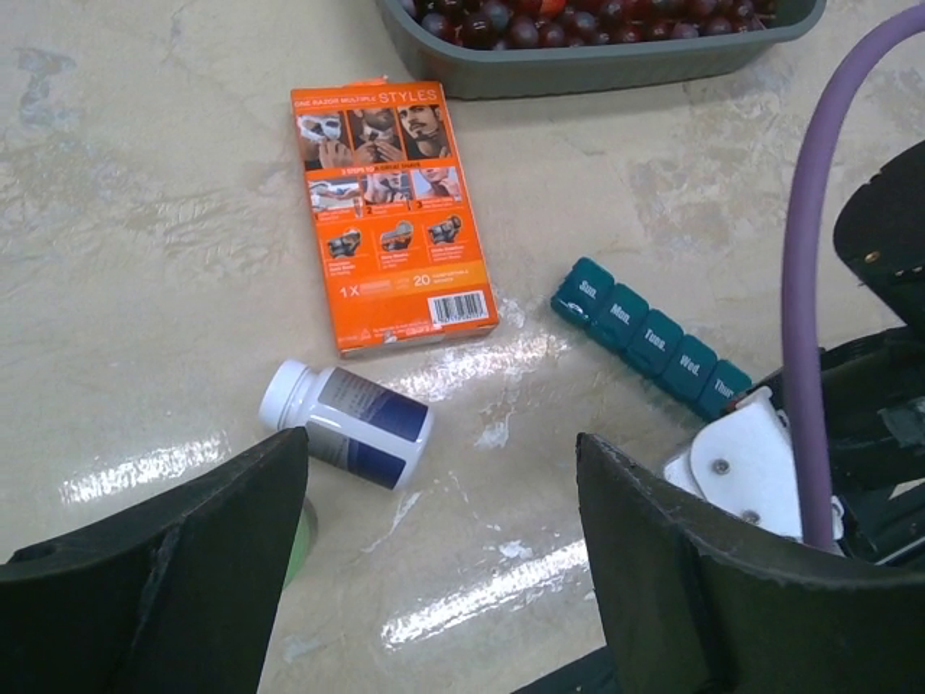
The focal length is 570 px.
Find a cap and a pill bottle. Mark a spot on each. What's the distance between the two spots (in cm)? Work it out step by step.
Cap: at (291, 375), depth ≈ 29.5 cm
Pill bottle: at (367, 430), depth ≈ 28.9 cm
Difference across the image ≈ 5.0 cm
Depth difference = 29.5 - 28.9 = 0.6 cm
Straight-line distance = √(difference across the image² + depth difference²) = √(5.0² + 0.6²) = 5.0 cm
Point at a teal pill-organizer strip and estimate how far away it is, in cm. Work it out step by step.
Pixel: (617, 318)
Opposite edges: (633, 366), (669, 317)
Apparent size = √((669 - 633)² + (366 - 317)²) = 61 px
True size ≈ 4.2 cm
Distance = focal length × true size / apparent size = 570 × 4.2 / 61 = 39.2 cm
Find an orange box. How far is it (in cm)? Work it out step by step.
Pixel: (399, 249)
Opposite edges: (315, 226), (467, 196)
Apparent size = √((467 - 315)² + (226 - 196)²) = 155 px
True size ≈ 9.7 cm
Distance = focal length × true size / apparent size = 570 × 9.7 / 155 = 35.7 cm
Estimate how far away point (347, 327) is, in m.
0.326
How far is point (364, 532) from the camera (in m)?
0.324
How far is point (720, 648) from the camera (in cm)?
6.6
